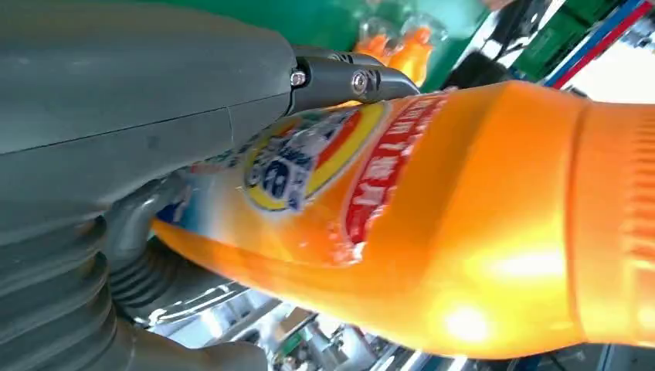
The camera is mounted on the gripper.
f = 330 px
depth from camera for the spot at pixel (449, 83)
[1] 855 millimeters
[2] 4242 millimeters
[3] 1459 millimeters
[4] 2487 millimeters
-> 1
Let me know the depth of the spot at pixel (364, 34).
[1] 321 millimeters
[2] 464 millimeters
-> 2
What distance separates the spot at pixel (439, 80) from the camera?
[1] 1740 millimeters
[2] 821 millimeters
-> 2
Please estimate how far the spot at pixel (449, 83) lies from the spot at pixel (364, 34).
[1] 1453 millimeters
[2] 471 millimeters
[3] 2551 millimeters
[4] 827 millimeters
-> 2
